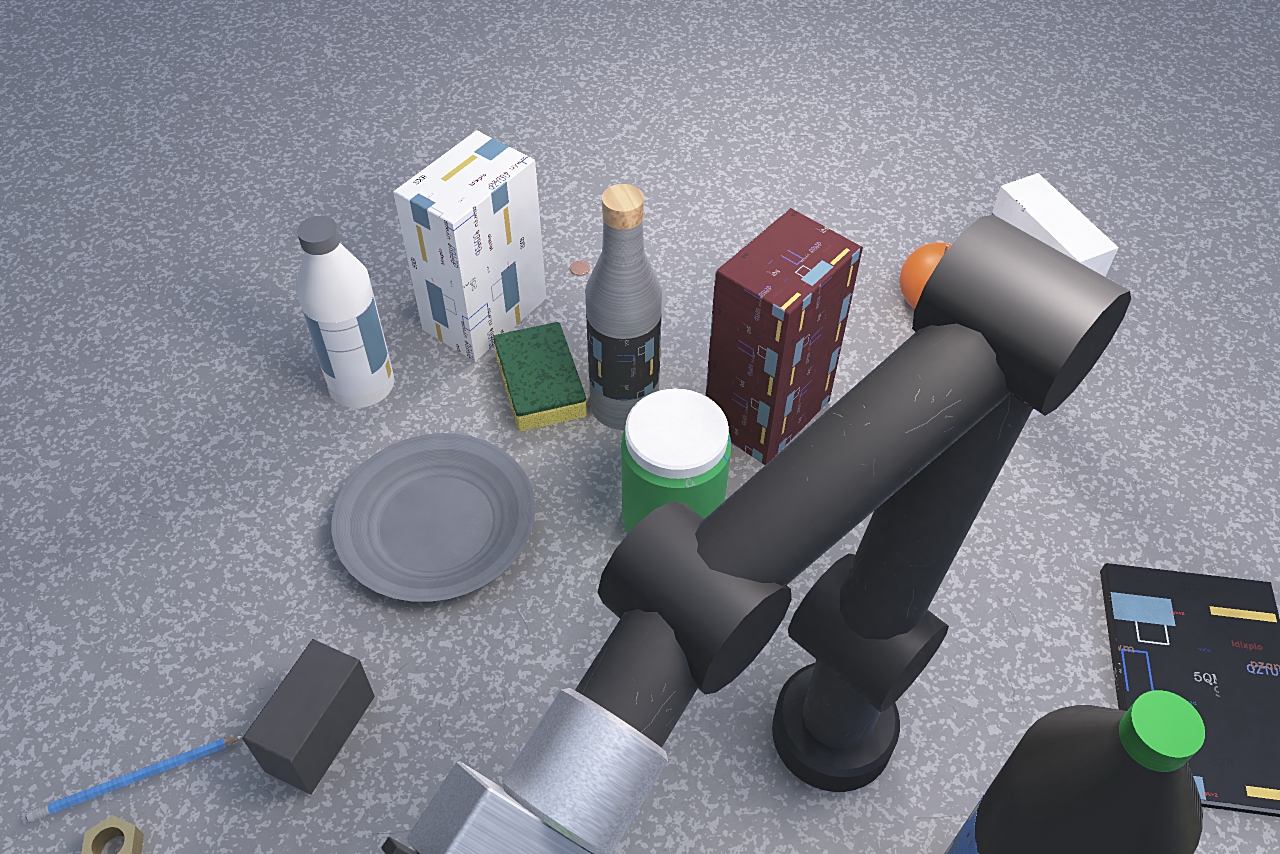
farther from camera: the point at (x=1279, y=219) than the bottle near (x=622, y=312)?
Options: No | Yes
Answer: Yes
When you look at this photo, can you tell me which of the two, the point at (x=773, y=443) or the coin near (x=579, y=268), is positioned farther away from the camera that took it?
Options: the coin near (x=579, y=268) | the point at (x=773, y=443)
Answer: the coin near (x=579, y=268)
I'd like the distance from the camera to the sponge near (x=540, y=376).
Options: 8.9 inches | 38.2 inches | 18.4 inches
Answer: 38.2 inches
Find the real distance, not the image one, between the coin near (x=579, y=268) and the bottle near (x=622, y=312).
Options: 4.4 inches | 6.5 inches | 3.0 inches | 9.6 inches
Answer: 9.6 inches
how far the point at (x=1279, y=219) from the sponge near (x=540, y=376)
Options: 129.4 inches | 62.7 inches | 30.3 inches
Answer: 30.3 inches
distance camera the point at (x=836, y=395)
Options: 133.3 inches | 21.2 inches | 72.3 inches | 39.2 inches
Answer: 39.2 inches
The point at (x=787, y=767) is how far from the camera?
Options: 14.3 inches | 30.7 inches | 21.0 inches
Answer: 30.7 inches
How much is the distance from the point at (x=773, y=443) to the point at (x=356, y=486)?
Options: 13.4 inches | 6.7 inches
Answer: 13.4 inches
